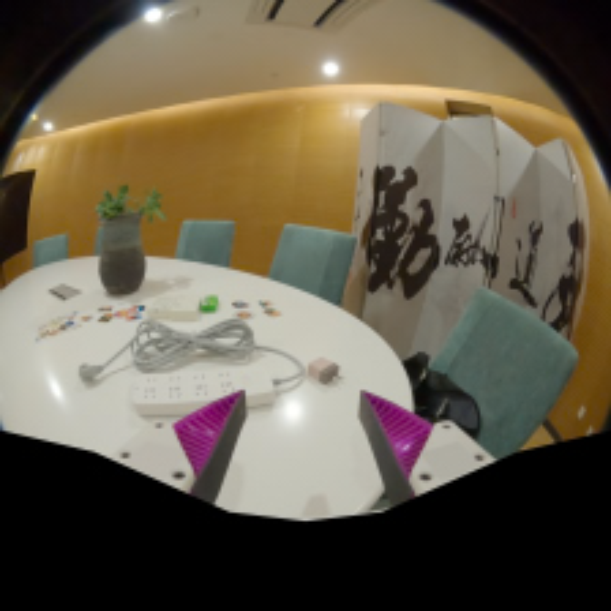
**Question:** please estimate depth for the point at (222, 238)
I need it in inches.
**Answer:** 59.3 inches

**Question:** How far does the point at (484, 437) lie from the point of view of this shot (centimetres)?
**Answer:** 37.3 centimetres

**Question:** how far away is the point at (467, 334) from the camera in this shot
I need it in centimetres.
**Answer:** 60.5 centimetres

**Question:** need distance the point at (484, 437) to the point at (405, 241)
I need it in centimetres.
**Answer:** 113.6 centimetres

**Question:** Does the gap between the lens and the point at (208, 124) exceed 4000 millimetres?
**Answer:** no

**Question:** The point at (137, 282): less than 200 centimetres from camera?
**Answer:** yes

